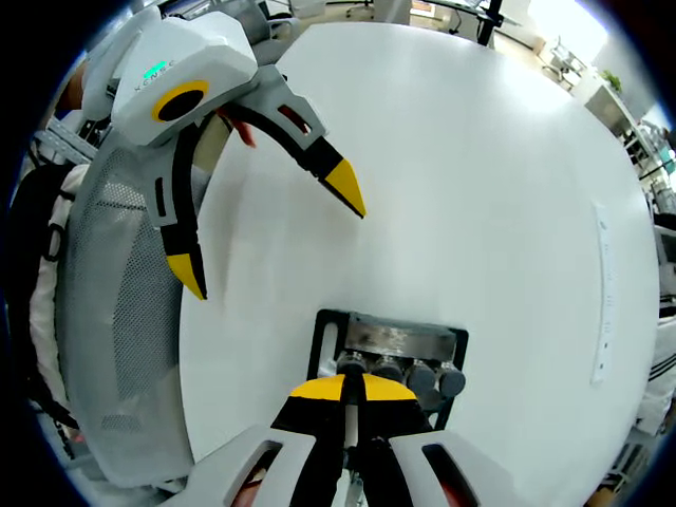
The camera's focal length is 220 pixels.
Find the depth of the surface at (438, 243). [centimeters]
19.8 centimeters
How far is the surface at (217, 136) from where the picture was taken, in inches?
42.6 inches
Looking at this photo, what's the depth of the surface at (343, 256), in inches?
7.9 inches
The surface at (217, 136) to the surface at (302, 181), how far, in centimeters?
141.6 centimeters
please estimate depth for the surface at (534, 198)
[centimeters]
19.8 centimeters
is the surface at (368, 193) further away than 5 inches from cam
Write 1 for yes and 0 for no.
1
